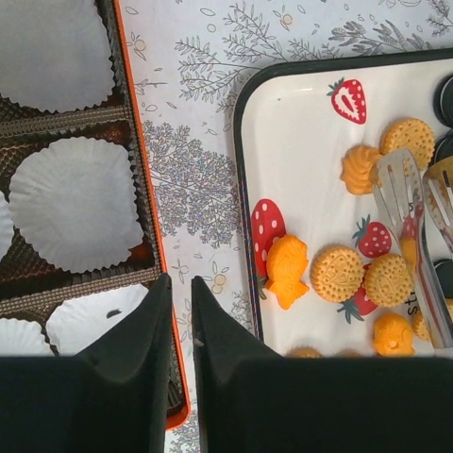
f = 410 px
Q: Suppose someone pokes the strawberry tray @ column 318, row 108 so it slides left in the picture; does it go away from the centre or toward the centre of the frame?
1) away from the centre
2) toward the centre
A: 2)
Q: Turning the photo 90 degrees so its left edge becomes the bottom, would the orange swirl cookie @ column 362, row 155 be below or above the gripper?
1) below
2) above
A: 2)
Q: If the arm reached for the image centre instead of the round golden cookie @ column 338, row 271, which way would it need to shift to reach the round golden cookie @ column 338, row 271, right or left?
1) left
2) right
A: 2)
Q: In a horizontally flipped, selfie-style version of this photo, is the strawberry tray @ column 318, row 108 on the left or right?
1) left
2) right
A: 1)
